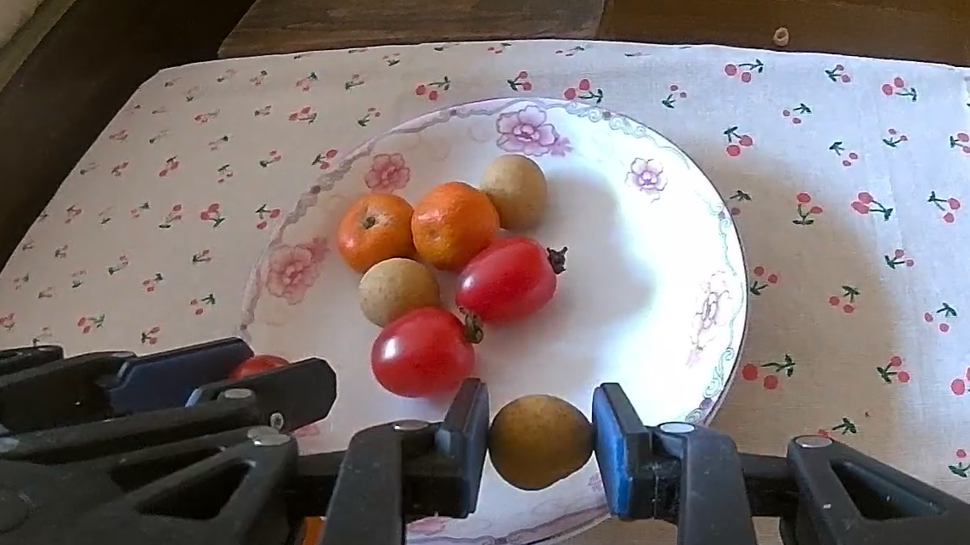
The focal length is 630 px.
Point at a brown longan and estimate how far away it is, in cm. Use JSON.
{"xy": [539, 441], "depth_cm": 11.9}
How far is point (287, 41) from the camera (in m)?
0.390
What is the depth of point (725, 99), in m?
0.286
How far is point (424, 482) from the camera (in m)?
0.092
